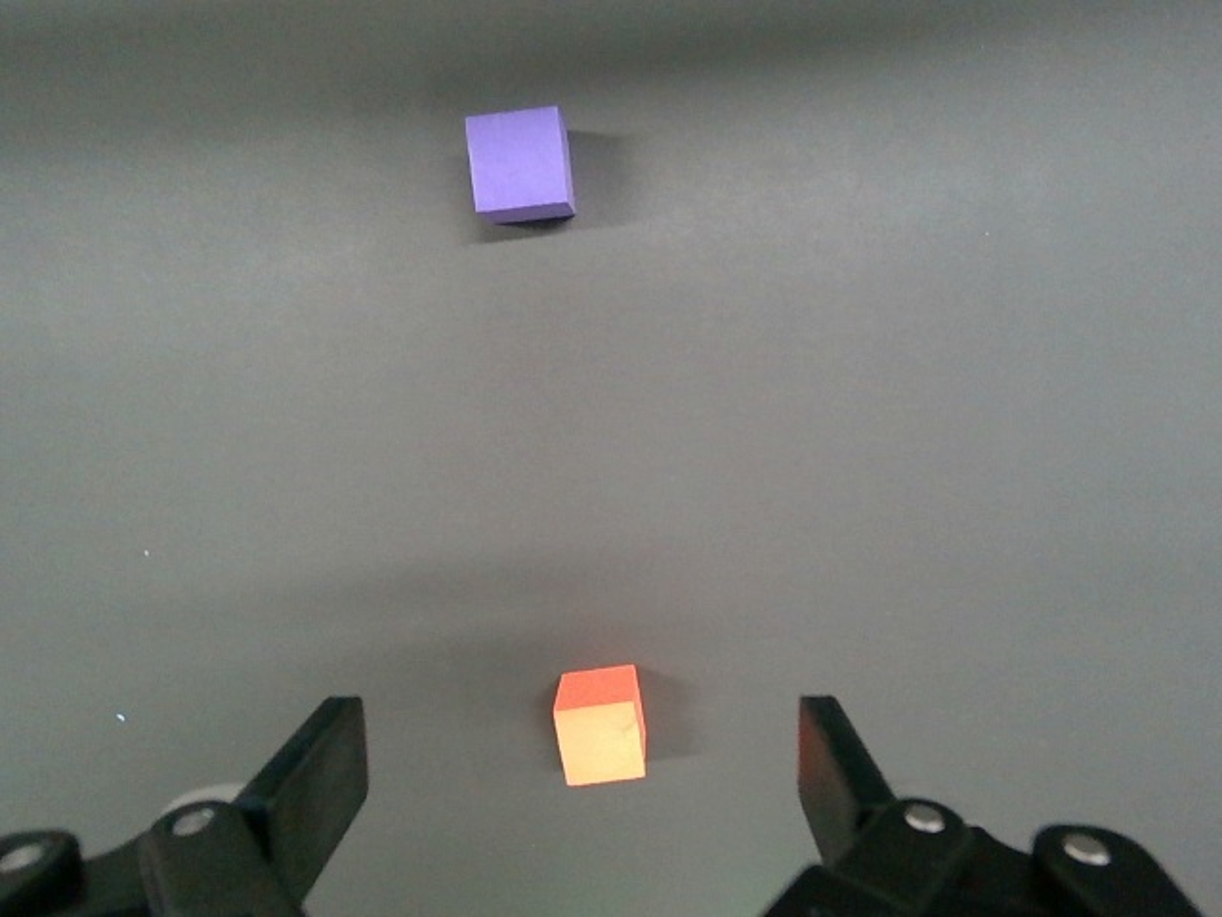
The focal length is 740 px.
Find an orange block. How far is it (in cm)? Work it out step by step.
Pixel: (602, 726)
Opposite edges: (592, 668), (607, 782)
Apparent span = sqrt((607 - 592)**2 + (782 - 668)**2) = 115 px
Real span ~ 8.6 cm
Distance = focal length * real span / apparent span = 740 * 8.6 / 115 = 55.3 cm
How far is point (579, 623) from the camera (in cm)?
59.5
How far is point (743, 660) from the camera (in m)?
0.59
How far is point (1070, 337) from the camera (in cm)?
53.7
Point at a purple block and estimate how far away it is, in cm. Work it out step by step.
Pixel: (518, 161)
Opposite edges: (513, 112), (526, 222)
Apparent span = sqrt((526 - 513)**2 + (222 - 112)**2) = 111 px
Real span ~ 7.0 cm
Distance = focal length * real span / apparent span = 740 * 7.0 / 111 = 46.7 cm
